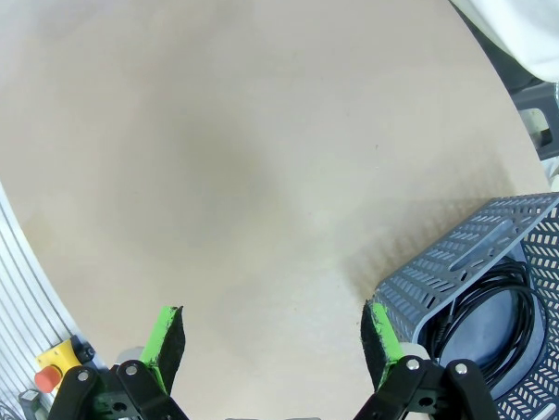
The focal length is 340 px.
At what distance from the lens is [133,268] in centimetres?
32.7

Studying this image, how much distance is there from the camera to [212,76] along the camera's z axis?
0.321 metres

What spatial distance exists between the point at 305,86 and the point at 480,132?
0.212m

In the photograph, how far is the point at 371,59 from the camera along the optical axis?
327 mm

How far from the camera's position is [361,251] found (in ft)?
1.104

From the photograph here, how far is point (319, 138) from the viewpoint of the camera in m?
0.329

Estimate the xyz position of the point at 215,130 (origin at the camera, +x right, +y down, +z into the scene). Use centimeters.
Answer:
(-6.4, -8.0, 32.4)

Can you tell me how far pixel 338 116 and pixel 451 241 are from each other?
172 mm

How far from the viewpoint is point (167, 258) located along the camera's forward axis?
32.8 centimetres

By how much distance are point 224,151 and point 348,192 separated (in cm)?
13.0

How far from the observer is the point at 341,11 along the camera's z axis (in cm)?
32.3

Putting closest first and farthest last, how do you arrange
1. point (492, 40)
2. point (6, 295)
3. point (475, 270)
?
point (475, 270) < point (492, 40) < point (6, 295)

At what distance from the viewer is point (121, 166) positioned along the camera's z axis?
1.054ft

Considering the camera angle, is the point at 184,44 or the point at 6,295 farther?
the point at 6,295

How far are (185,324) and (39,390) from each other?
0.462 m

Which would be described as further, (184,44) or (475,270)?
(184,44)

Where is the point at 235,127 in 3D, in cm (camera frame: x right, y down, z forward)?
(-4.4, -8.2, 32.5)

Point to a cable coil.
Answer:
(498, 313)
